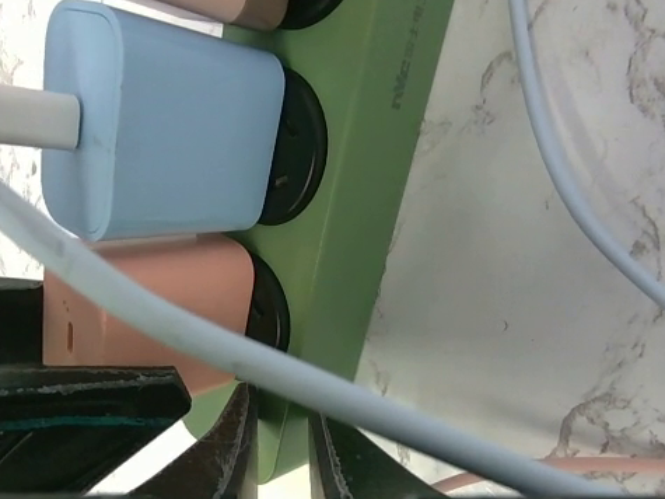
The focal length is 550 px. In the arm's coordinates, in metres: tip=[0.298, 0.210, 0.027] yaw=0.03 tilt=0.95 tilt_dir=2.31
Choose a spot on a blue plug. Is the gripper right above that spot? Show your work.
Blue plug: pixel (164, 121)
Going straight down, the gripper lands at: (287, 394)
Offset right in the picture ≈ 0.007 m, after correcting for the viewing angle (in raw pixels, the point is left of the landing spot)
Offset up in the picture ≈ 0.066 m
Picture right, in the arm's axes = (cos(yaw), sin(yaw)) = (cos(0.03), sin(0.03)) = (1.000, 0.030)
Picture up, in the arm's axes = (-sin(yaw), cos(yaw)) = (-0.030, 1.000)
Move = offset right * picture right + offset up * picture up = 0.007 * (1.000, 0.030) + 0.066 * (-0.030, 1.000) = (0.005, 0.066) m
Goal = tip + move = (0.298, 0.210) + (0.005, 0.066) = (0.303, 0.276) m
Length of the move = sqrt(0.005^2 + 0.066^2) = 0.066 m
Lined up (within 0.02 m)? 0.066 >= 0.02, so no
